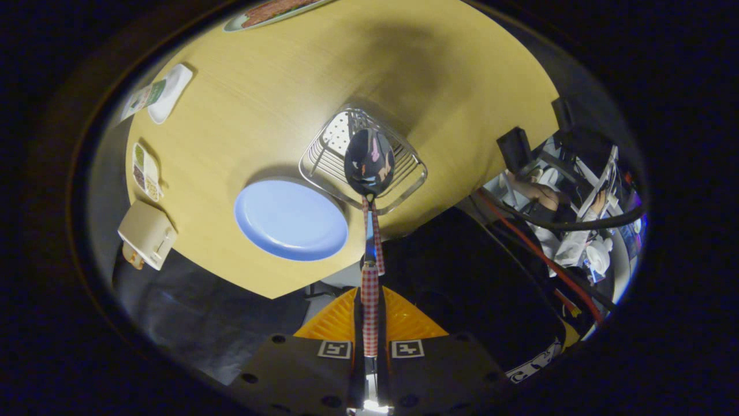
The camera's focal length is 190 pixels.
Operator: I want to know how far the spoon at x=369, y=161 is from the camera. In millimeters, please. Digits only.
Robot: 122
Operator: Estimate the distance from the camera to the spot at pixel x=300, y=318. In millimeters, please. Digits only.
Robot: 755
Operator: How far into the scene is the plate at x=288, y=222, counting from the camera in millimeters? Digits only.
Robot: 306
